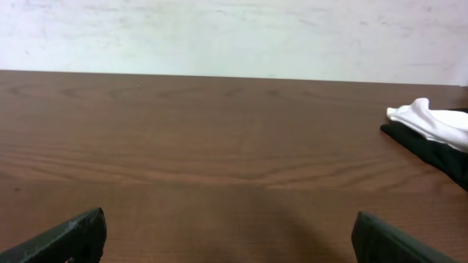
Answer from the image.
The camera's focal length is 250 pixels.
1. Exercise: find the lateral displacement from the fingertips to the white fabric near (449, 127).
32.0 cm right
2. Looking at the gripper, is the black garment near (454, 162) off to its left or its right?
Right
3. With 40 cm more along my pointing direction, would I still be short of the black garment near (454, 162)? Answer yes or no.
No
4. Going 11 cm along the direction the fingers point: short of the white fabric near (449, 127) still? Answer yes or no.
Yes
